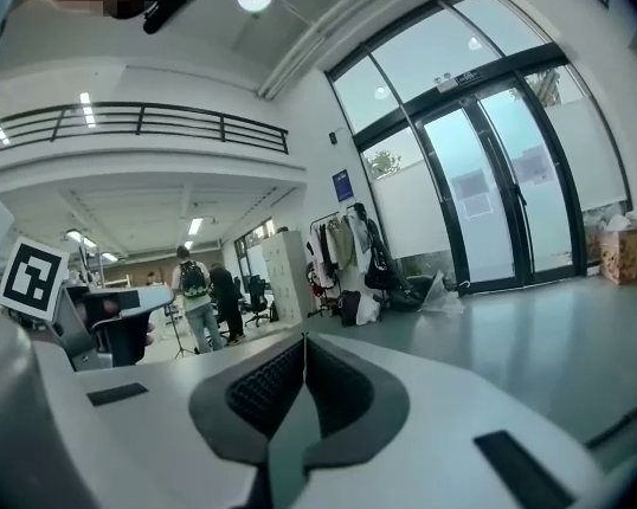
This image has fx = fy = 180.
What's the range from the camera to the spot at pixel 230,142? 2.49 m.
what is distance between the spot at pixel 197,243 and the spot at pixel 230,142 3.85 m or so.
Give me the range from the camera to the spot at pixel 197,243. The camera is 5.05 m from the spot at pixel 197,243.
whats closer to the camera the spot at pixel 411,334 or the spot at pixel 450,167 The spot at pixel 411,334 is closer to the camera.
